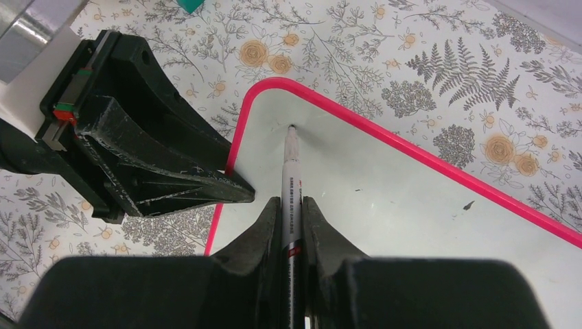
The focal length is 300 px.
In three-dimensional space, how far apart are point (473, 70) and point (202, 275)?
~47.7 centimeters.
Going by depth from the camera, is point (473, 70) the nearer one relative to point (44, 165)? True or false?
False.
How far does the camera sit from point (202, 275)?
~3.5 centimeters.
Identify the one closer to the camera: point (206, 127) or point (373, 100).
Point (206, 127).
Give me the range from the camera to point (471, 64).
~40.9 centimeters.
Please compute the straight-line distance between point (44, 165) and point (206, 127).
~9.4 centimeters.
